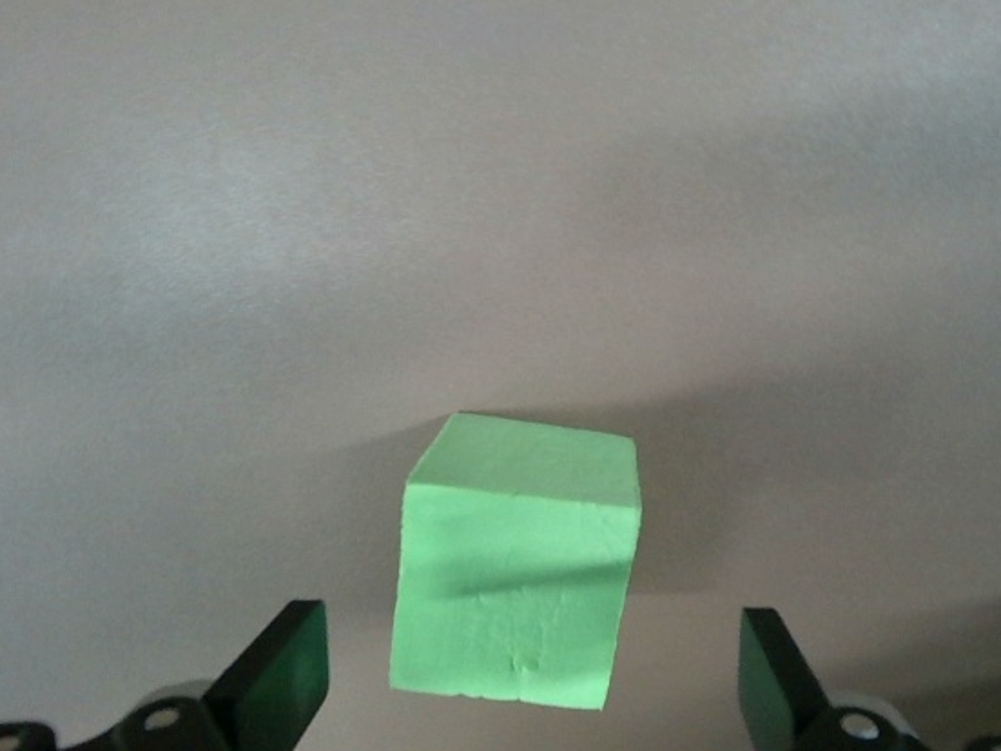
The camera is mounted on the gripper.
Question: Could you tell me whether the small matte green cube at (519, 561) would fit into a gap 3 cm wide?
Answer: No.

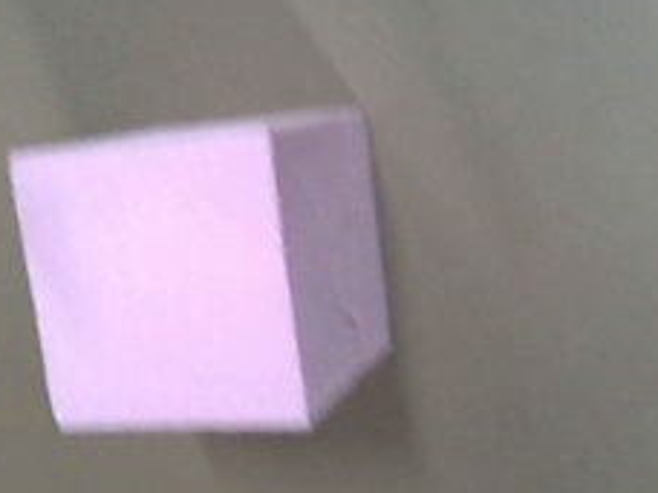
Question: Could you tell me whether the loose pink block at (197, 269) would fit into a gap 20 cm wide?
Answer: Yes.

